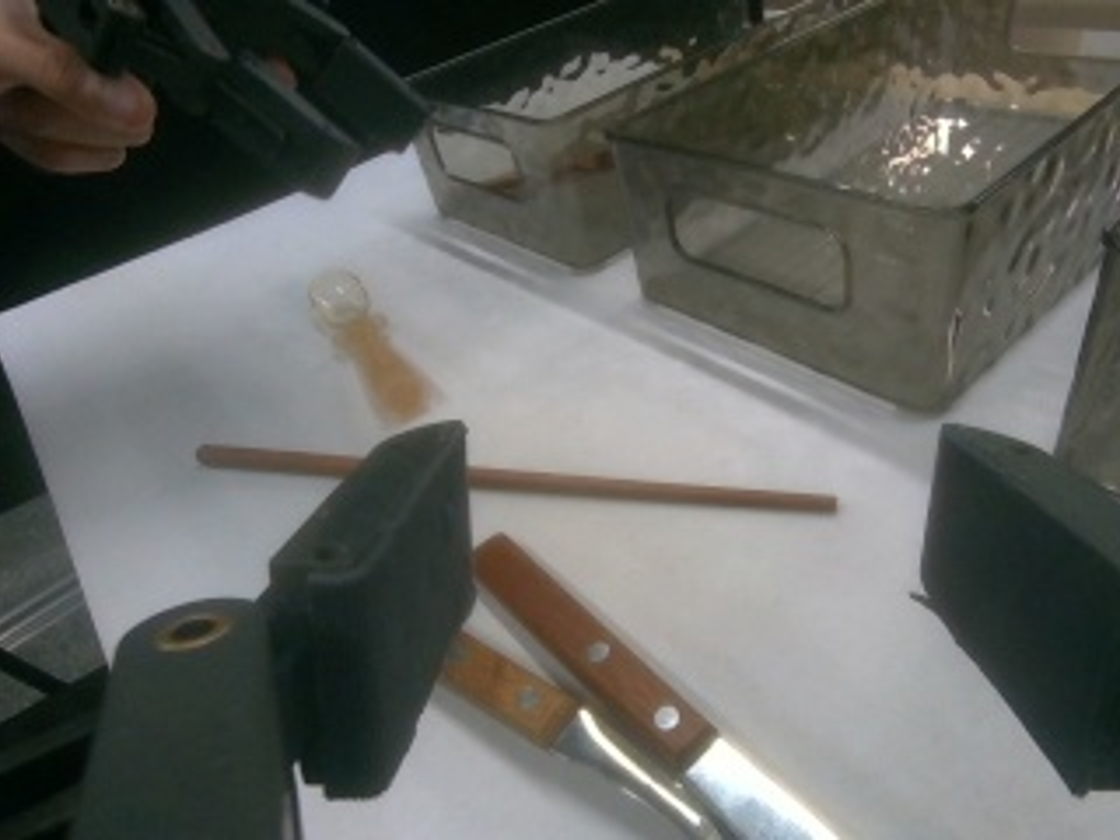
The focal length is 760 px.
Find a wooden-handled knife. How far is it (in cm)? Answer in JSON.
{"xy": [747, 799], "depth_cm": 16.5}
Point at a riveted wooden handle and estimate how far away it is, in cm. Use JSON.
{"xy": [670, 726], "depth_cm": 17.4}
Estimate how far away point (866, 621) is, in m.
0.205
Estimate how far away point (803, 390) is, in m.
0.281
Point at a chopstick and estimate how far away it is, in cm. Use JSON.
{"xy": [288, 463], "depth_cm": 29.7}
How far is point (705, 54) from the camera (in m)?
0.369
